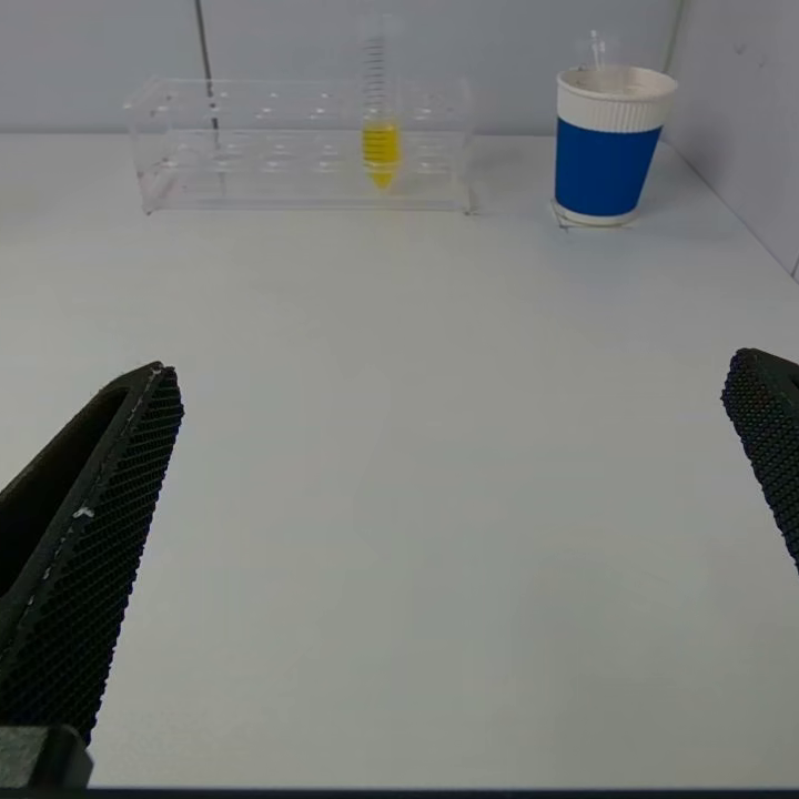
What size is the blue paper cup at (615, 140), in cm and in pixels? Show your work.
Real size ≈ 11.0 cm
Endpoints: (612, 225), (618, 66)
Size in the image = √((618 - 612)² + (225 - 66)²) = 159 px
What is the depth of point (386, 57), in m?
0.626
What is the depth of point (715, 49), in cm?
55.5
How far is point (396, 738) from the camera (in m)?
0.217
